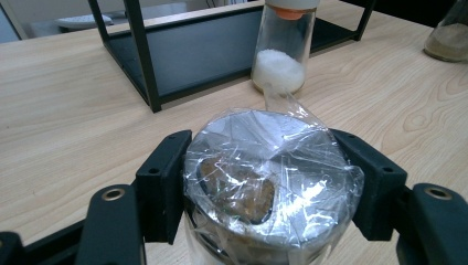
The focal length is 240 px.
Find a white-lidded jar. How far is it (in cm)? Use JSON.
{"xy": [288, 17], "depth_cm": 23.1}
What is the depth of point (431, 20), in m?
0.66
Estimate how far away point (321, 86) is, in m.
0.32
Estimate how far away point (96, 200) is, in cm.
6.1
